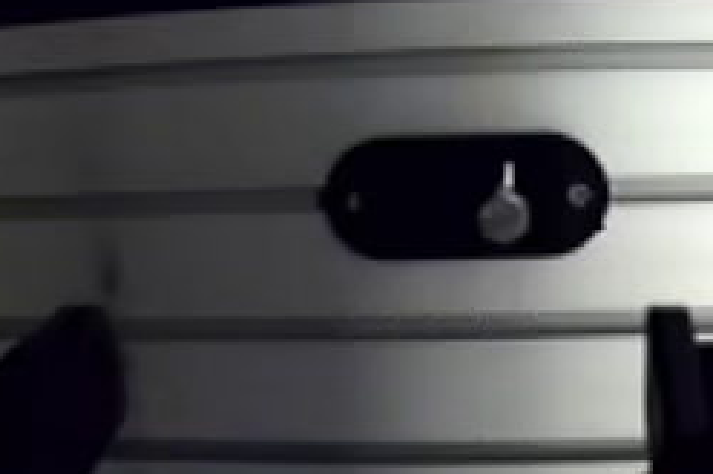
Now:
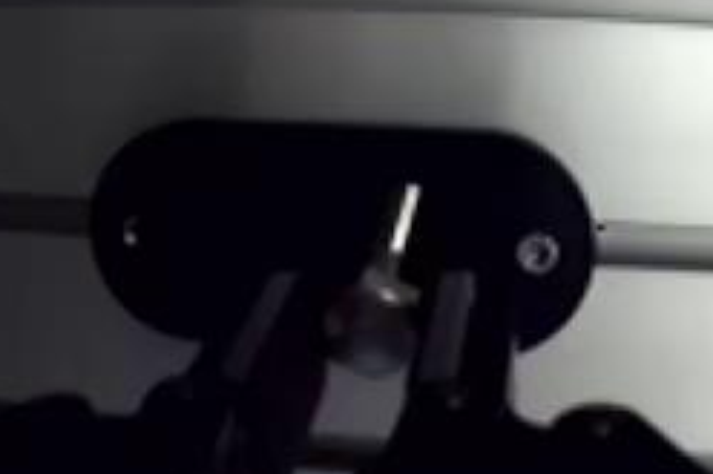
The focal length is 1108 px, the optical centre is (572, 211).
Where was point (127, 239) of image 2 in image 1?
[351, 206]
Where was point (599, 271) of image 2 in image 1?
[613, 204]
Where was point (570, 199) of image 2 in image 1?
[592, 166]
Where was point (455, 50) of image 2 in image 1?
[524, 91]
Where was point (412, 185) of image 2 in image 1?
[508, 161]
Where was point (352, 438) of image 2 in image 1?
[478, 316]
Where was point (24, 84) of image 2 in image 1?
[277, 125]
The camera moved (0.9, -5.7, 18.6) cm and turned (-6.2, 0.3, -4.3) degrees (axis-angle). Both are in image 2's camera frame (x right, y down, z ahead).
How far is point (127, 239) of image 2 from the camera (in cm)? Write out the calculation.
In image 1: (351, 206)
Lens distortion: too large to triangulate
Depth: about 21.2 cm
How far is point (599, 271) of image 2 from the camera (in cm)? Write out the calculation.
In image 1: (613, 204)
Lens distortion: small
Corrected for the turn = (613, 204) rotated by (6.2, -0.3, 4.3) degrees = (612, 87)
Disparity in y = 87 - 271 = -184 px
Pixels from centre = 87 - 211 = -124 px
Depth = (focal length * move down - pixels from centre * move ahead) / disparity = (1108 * (-5.7) - (-124) * 18.6) / (-184) = (-6315.6 - (-2306.4)) / (-184) = -4009.2 / (-184) = 21.8 cm
